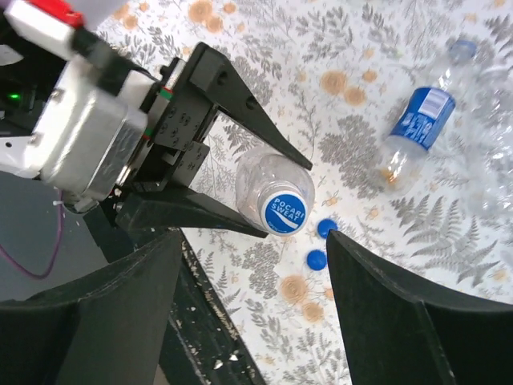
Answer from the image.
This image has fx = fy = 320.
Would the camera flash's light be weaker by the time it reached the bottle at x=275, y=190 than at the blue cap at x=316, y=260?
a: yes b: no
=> b
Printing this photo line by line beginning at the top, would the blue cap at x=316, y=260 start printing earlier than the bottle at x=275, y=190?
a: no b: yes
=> a
